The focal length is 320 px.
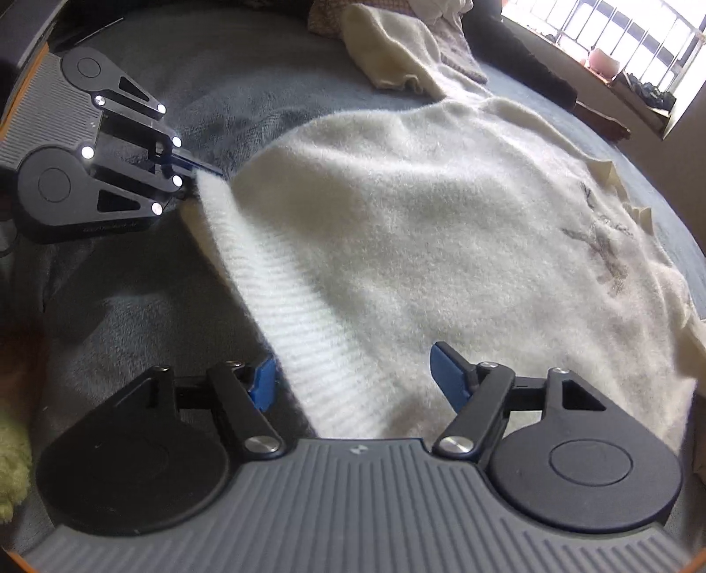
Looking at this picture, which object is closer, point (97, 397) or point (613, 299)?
point (97, 397)

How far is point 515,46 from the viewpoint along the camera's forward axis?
0.687 m

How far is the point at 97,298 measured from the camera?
142 mm

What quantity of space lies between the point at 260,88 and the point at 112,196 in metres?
0.245

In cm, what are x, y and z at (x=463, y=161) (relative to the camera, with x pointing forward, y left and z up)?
(28.0, -9.7, 10.3)

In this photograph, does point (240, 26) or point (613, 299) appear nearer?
point (613, 299)

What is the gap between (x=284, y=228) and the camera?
0.639ft

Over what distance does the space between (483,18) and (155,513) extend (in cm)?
104.5

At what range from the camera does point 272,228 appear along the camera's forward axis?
0.193m

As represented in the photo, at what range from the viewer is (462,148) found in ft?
0.979

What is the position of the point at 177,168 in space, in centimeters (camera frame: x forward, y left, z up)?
(16.4, 10.5, 6.1)

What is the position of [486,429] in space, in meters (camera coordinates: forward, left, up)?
(0.060, -0.027, -0.033)

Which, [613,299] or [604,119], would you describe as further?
[604,119]

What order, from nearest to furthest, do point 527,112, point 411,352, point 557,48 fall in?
point 411,352 < point 527,112 < point 557,48

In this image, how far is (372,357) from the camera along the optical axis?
0.169 metres

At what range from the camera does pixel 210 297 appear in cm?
16.4

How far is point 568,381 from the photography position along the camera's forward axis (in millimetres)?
76

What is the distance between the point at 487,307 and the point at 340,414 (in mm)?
123

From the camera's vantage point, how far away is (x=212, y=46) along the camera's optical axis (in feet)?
1.144

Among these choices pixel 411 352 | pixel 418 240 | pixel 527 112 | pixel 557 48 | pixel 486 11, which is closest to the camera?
pixel 411 352

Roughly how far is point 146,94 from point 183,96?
0.138 meters

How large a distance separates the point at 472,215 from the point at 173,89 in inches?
12.73
